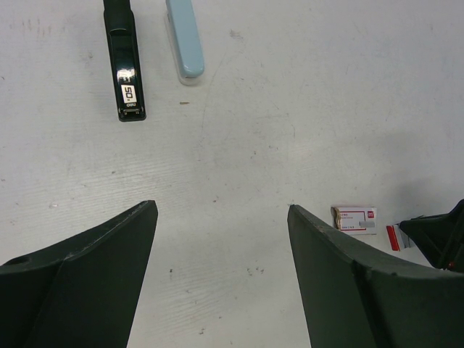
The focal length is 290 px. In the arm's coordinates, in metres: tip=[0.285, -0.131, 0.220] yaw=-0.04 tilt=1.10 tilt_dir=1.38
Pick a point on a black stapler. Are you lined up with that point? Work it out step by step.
Black stapler: pixel (119, 22)
Spot straight below the gripper: (179, 222)
Offset right in the image: about -0.082 m
Offset up in the image: about 0.212 m
Image right, in the arm's axes = (cos(yaw), sin(yaw)) = (cos(-0.04), sin(-0.04)) = (0.999, -0.040)
Image up, in the arm's axes = (-sin(yaw), cos(yaw)) = (0.040, 0.999)
Move = offset right * image right + offset up * image up = -0.082 * (0.999, -0.040) + 0.212 * (0.040, 0.999) = (-0.073, 0.215) m
New position = tip + move = (0.285, -0.131) + (-0.073, 0.215) = (0.212, 0.084) m
Distance to move = sqrt((-0.073)^2 + 0.215^2) = 0.227 m
Lined up (within 0.02 m)? 0.227 >= 0.02, so no
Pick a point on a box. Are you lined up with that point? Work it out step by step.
Box: pixel (353, 220)
Spot straight below the gripper: (179, 222)
Offset right in the image: about 0.235 m
Offset up in the image: about 0.007 m
Image right, in the arm's axes = (cos(yaw), sin(yaw)) = (cos(-0.04), sin(-0.04)) = (0.999, -0.040)
Image up, in the arm's axes = (-sin(yaw), cos(yaw)) = (0.040, 0.999)
Move = offset right * image right + offset up * image up = 0.235 * (0.999, -0.040) + 0.007 * (0.040, 0.999) = (0.235, -0.002) m
New position = tip + move = (0.285, -0.131) + (0.235, -0.002) = (0.520, -0.133) m
Distance to move = sqrt(0.235^2 + (-0.002)^2) = 0.235 m
Lined up (within 0.02 m)? 0.235 >= 0.02, so no
